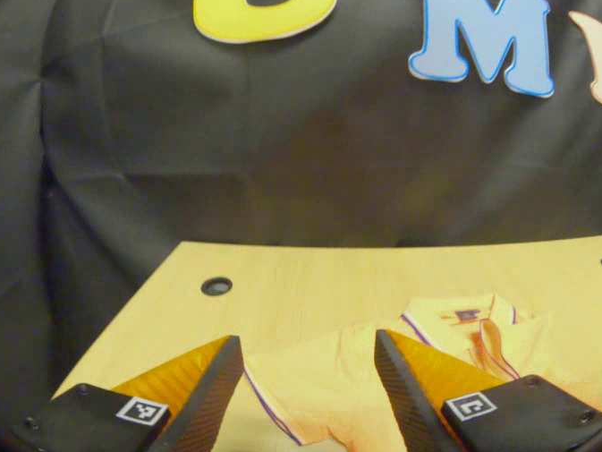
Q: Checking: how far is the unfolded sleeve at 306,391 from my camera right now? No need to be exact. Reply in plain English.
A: Close to 11 inches.
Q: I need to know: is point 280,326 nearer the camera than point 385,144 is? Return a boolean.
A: true
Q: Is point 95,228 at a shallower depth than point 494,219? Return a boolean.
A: false
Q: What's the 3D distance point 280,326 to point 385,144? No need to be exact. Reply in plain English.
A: I'd say 16 inches.
